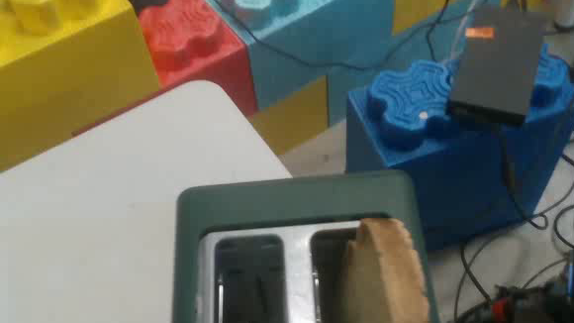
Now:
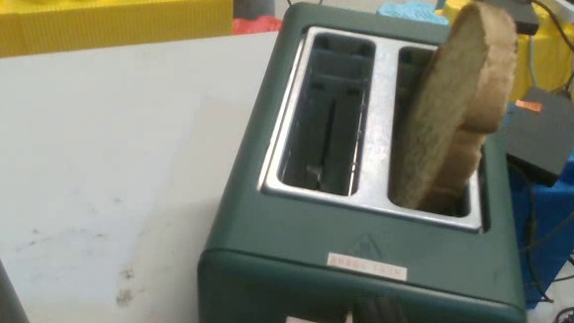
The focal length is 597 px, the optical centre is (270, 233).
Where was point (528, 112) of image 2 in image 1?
[480, 41]
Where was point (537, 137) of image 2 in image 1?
[496, 71]
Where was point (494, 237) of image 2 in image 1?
out of view
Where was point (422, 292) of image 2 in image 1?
out of view
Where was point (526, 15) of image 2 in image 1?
out of view
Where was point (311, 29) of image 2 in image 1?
[209, 235]
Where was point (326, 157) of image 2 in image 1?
[268, 319]
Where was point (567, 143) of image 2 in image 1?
[528, 69]
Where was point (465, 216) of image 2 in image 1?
out of view
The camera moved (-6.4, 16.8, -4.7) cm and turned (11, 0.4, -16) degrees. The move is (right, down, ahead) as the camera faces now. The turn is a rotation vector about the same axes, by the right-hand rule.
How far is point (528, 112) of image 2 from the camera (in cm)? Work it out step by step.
Match in image 1: (480, 41)
Lens distortion: small
Corrected for the turn = (480, 41) rotated by (-11, -0.4, 16) degrees = (496, 222)
Parallax in y = 222 - 112 = 110 px
Pixels from centre = 222 - 233 = -11 px
Depth = (focal length × move down - pixels from centre × move ahead) / parallax = (597 × 16.8 - (-11) × (-4.7)) / 110 = (10029.6 - 51.7) / 110 = 9977.9 / 110 = 90.7 cm
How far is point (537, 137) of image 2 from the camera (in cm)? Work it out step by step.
Match in image 1: (496, 71)
Lens distortion: small
Corrected for the turn = (496, 71) rotated by (-11, -0.4, 16) degrees = (506, 254)
Parallax in y = 254 - 137 = 117 px
Pixels from centre = 254 - 233 = 21 px
Depth = (focal length × move down - pixels from centre × move ahead) / parallax = (597 × 16.8 - 21 × (-4.7)) / 117 = (10029.6 - (-98.7)) / 117 = 10128.3 / 117 = 86.6 cm
